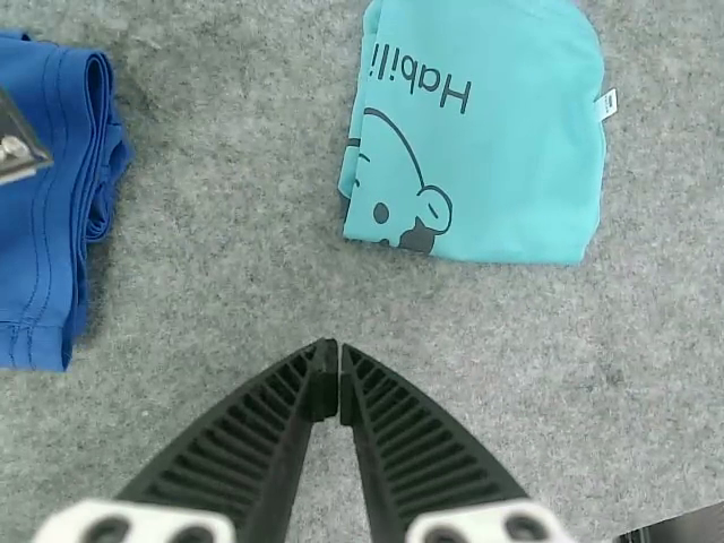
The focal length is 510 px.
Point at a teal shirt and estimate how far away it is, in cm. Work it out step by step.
Pixel: (476, 147)
Endpoints: (353, 106), (606, 144)
Apparent size = √((606 − 353)² + (144 − 106)²) = 256 px
Physical size ≈ 15.0 cm
Distance = focal length × physical size ÷ apparent size = 510 × 15.0 ÷ 256 = 29.9 cm
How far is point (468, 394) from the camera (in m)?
0.309
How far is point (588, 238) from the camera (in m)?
0.303
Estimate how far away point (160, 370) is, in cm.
26.6
